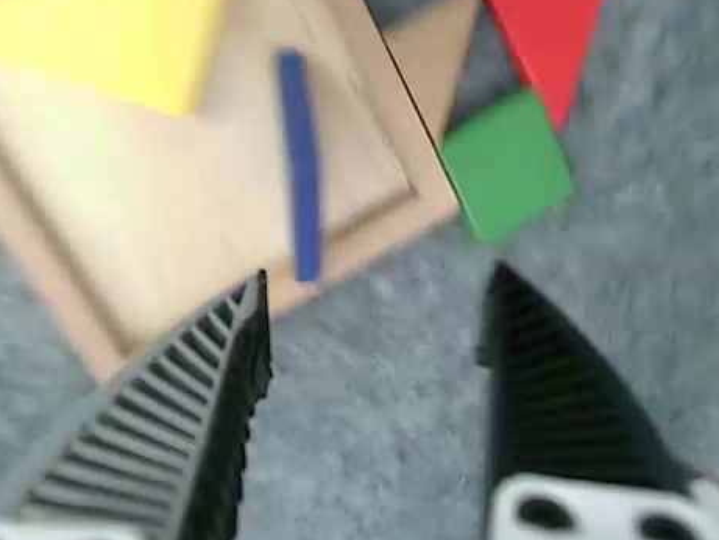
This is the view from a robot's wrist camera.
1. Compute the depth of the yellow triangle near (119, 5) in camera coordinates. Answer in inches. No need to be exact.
7 inches
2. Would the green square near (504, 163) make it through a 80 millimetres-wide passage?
yes
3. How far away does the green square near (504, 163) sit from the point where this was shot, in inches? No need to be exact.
9 inches
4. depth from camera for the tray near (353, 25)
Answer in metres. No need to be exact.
0.21 metres
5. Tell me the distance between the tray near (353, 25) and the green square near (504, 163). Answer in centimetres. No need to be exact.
6 centimetres
